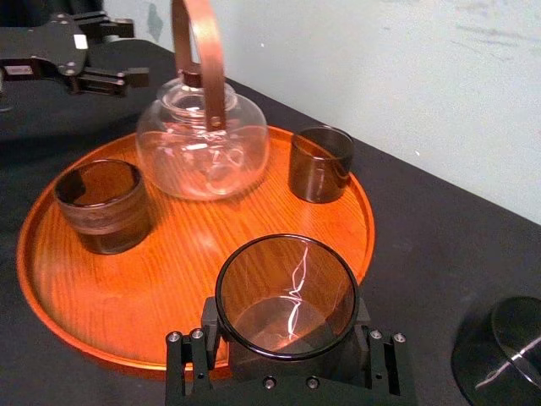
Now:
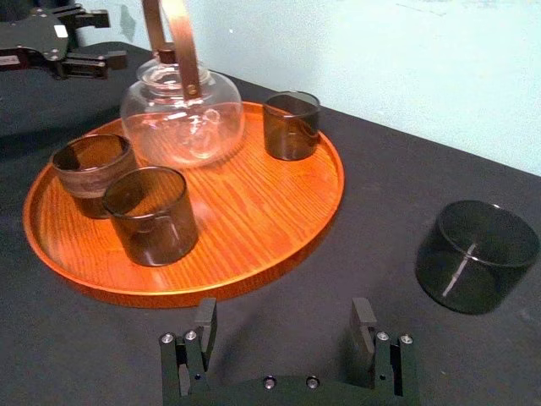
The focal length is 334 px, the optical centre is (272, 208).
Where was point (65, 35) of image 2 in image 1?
[84, 47]
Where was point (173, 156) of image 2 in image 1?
[188, 187]
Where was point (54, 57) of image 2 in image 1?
[70, 72]
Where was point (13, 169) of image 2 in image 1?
[17, 180]
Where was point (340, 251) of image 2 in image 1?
hidden
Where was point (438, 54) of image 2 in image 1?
[492, 101]
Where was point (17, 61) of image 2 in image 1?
[30, 71]
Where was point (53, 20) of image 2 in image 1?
[74, 28]
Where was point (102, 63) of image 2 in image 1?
[121, 81]
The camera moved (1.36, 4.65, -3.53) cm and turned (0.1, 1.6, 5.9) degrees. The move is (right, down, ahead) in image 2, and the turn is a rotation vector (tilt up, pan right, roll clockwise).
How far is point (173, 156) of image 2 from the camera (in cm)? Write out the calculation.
Same point in image 1: (188, 187)
Lens distortion: small
Corrected for the turn = (188, 187) rotated by (-0.1, -1.6, -5.9) degrees = (176, 197)
Disparity in y = 197 − 156 = 41 px
Pixels from centre = 197 − 208 = -11 px
Depth = (focal length × move down − pixels from centre × move ahead) ÷ disparity = (334 × 4.65 − (-11) × (-3.53)) ÷ 41 = (1553.1 − 38.83) ÷ 41 = 1514.27 ÷ 41 = 36.9 cm
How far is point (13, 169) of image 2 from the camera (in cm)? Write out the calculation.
Same point in image 1: (17, 180)
Lens distortion: small
Corrected for the turn = (17, 180) rotated by (-0.1, -1.6, -5.9) degrees = (0, 207)
Disparity in y = 207 − 169 = 38 px
Pixels from centre = 207 − 208 = -1 px
Depth = (focal length × move down − pixels from centre × move ahead) ÷ disparity = (334 × 4.65 − (-1) × (-3.53)) ÷ 38 = (1553.1 − 3.53) ÷ 38 = 1549.57 ÷ 38 = 40.8 cm
